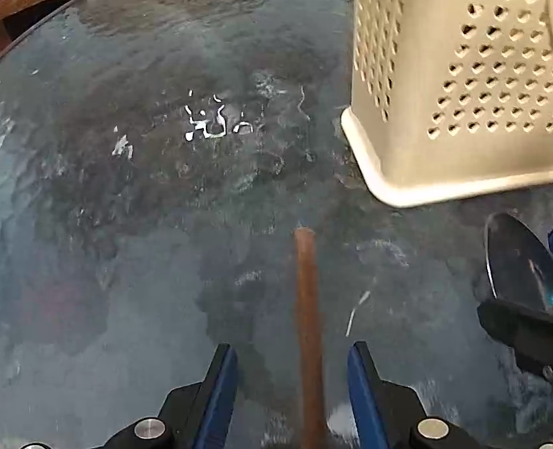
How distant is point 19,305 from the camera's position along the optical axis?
0.471 feet

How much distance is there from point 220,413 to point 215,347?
0.138ft

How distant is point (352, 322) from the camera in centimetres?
13.5

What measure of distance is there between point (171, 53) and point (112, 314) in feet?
0.58

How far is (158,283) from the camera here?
0.483ft

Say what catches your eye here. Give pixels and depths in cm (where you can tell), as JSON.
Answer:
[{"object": "glass table", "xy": [66, 215]}, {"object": "brown wooden chopstick", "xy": [310, 399], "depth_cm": 12.0}, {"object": "cream perforated utensil holder", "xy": [513, 25], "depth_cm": 9.1}]

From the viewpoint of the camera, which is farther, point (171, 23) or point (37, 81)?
point (171, 23)

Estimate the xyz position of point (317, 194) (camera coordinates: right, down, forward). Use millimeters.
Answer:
(17, -13, 168)

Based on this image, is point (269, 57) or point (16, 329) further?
point (269, 57)

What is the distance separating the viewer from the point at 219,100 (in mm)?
208

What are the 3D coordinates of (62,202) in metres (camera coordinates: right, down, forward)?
(-0.103, -0.012, 0.174)

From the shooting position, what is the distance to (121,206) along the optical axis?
0.556ft

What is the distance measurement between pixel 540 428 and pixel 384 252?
90mm

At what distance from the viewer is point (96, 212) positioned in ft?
0.55

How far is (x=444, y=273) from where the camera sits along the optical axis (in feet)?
0.47

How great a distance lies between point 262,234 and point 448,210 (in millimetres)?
79

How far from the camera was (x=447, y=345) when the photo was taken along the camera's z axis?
12.7 centimetres

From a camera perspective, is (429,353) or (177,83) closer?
(429,353)
